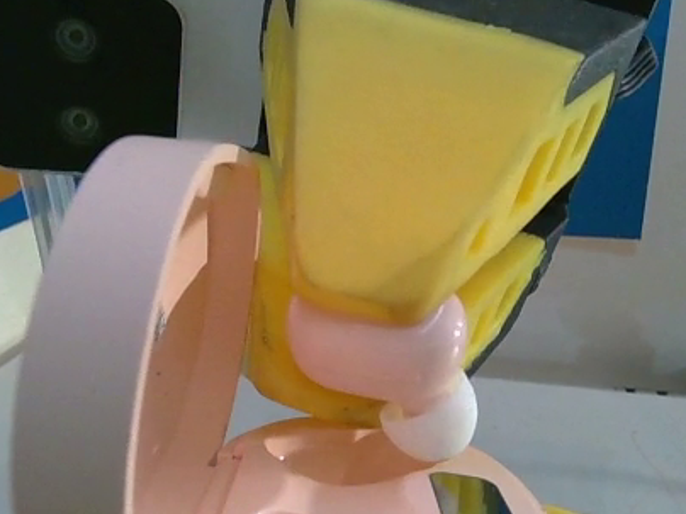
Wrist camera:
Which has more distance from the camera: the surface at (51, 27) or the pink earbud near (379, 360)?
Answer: It would be the surface at (51, 27).
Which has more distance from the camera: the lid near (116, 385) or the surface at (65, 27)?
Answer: It would be the surface at (65, 27).
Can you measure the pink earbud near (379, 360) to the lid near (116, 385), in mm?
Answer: Roughly 28 mm.
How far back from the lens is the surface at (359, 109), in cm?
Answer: Looks like 7.3 cm.
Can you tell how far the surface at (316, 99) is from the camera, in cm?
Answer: It's roughly 7.3 cm from the lens.
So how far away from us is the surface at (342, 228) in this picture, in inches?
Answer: 2.8 in from the camera.
